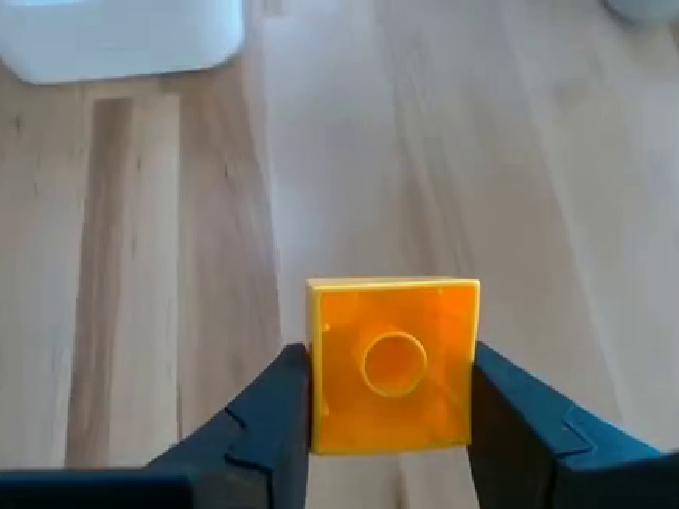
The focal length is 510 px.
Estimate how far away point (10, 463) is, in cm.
19.4
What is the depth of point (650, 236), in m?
0.230
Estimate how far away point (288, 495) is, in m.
0.075
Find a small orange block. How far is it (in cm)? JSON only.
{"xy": [392, 323], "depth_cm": 9.4}
